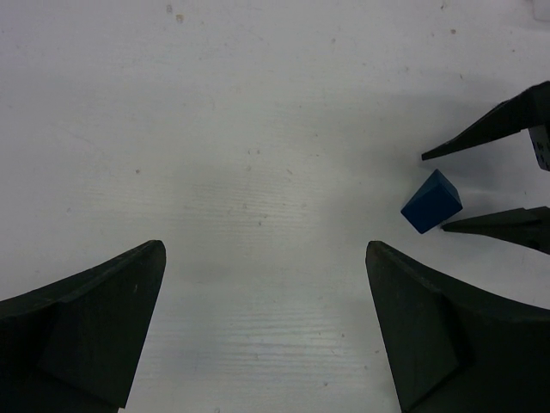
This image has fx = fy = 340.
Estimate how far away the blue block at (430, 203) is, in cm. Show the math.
Real span ~ 3.4 cm
Opposite edges: (418, 190), (446, 219)
Span in pixels = sqrt((446 - 418)**2 + (219 - 190)**2) = 40 px
Depth = focal length * real span / span in pixels = 340 * 3.4 / 40 = 28.9 cm
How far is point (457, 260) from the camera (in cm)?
30.0
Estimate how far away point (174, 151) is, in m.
0.26
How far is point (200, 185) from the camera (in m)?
0.26
